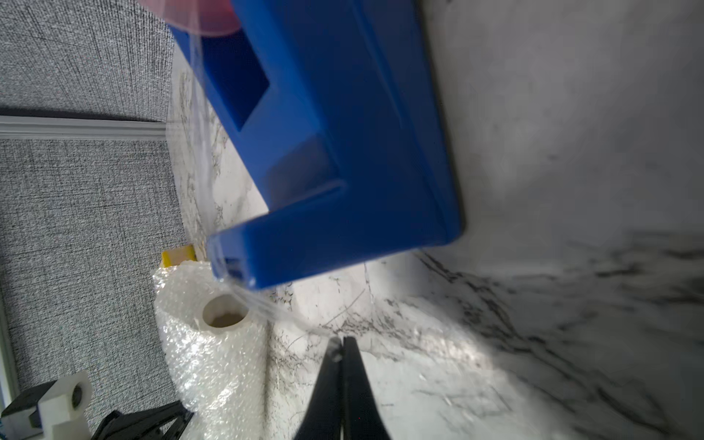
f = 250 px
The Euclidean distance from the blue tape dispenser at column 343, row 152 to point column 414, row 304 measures 2.7 inches.
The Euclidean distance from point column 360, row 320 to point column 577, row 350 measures 3.4 inches.
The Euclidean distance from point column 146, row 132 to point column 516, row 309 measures 37.4 inches.
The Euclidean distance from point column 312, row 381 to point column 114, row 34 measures 24.3 inches.
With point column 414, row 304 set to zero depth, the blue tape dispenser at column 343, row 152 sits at -1.6 inches.
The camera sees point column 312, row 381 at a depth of 7.4 inches.
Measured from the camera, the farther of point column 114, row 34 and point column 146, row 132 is point column 146, row 132.
